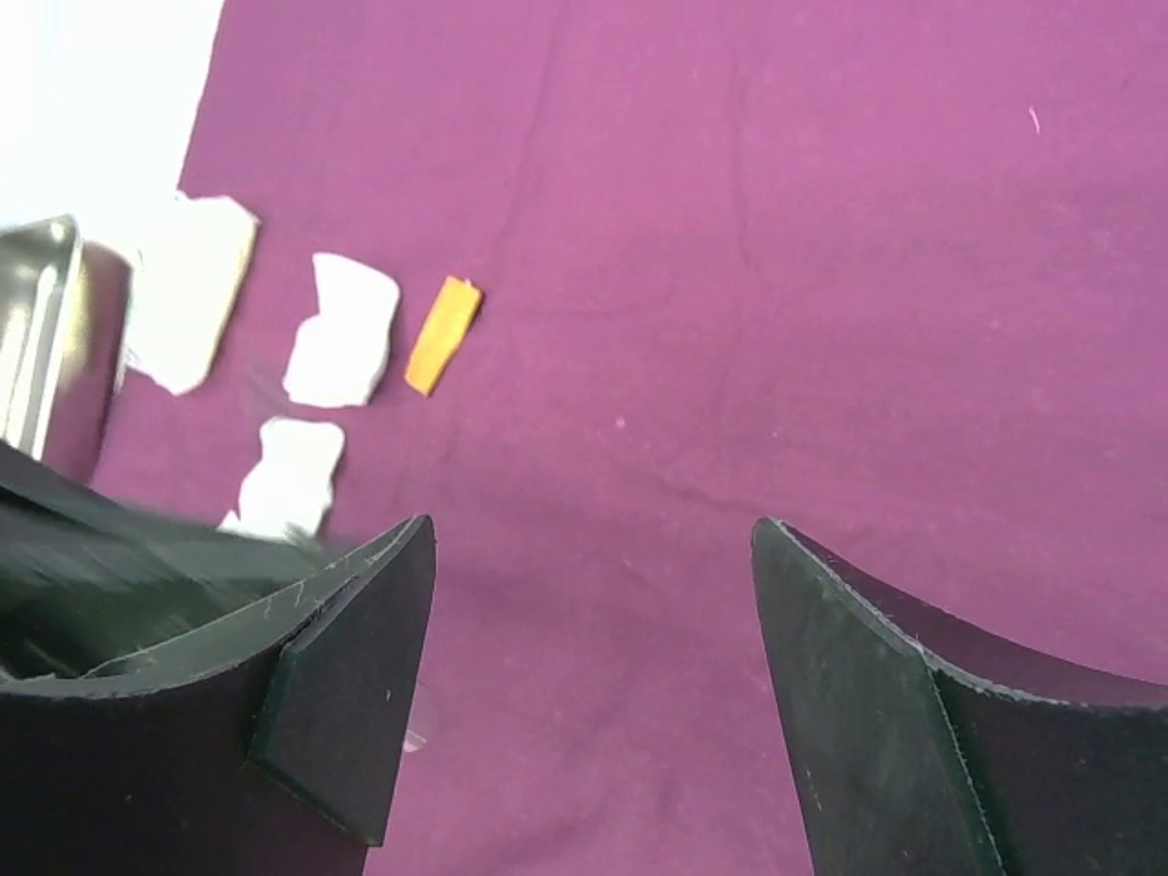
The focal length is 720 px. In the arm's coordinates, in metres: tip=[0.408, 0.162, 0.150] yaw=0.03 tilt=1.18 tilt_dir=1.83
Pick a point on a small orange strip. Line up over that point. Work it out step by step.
Small orange strip: pixel (457, 305)
Spot straight below the gripper: (772, 574)
Offset right in the picture ≈ -0.142 m
Offset up in the picture ≈ 0.133 m
Picture right, in the arm's axes = (cos(yaw), sin(yaw)) = (cos(0.03), sin(0.03)) = (1.000, 0.030)
Picture up, in the arm's axes = (-sin(yaw), cos(yaw)) = (-0.030, 1.000)
Move = offset right · picture right + offset up · picture up = -0.142 · (1.000, 0.030) + 0.133 · (-0.030, 1.000) = (-0.146, 0.129) m
Goal = tip + move = (0.408, 0.162) + (-0.146, 0.129) = (0.262, 0.291) m
Distance to move = √((-0.146)² + 0.129²) = 0.195 m
Lined up already (within 0.02 m)? 0.195 ≥ 0.02, so no
